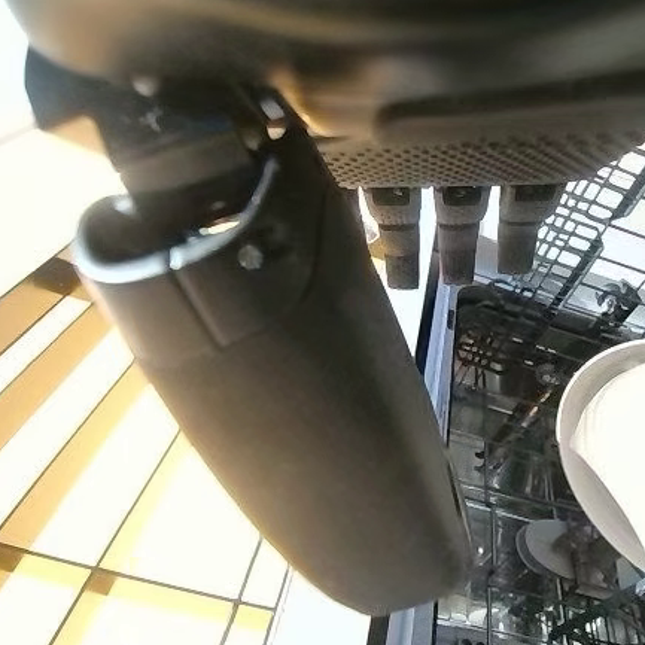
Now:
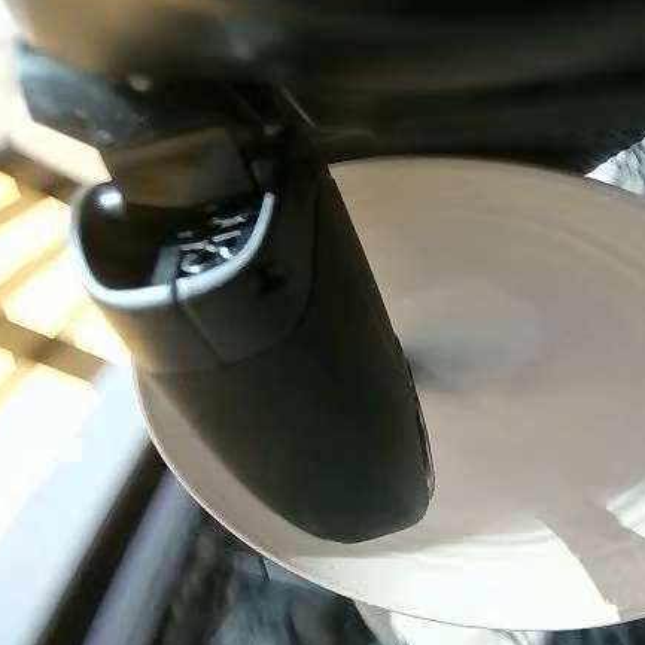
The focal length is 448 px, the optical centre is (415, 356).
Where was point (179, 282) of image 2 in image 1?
moved
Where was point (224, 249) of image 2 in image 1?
moved
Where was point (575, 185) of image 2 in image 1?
moved
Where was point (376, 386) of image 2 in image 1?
on the gripper
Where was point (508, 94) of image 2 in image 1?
on the gripper
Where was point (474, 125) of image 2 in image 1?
on the gripper
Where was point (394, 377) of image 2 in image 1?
on the gripper
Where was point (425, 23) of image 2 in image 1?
on the gripper
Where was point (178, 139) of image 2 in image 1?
on the gripper
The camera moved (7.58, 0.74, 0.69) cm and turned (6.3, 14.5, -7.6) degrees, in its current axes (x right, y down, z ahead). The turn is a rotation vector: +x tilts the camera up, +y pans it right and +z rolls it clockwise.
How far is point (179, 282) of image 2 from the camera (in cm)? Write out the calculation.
In image 1: it moved, so can't triangulate
Estimated depth ≈ 4.8 cm
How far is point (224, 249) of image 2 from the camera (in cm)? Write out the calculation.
In image 1: it moved, so can't triangulate
Estimated depth ≈ 4.7 cm
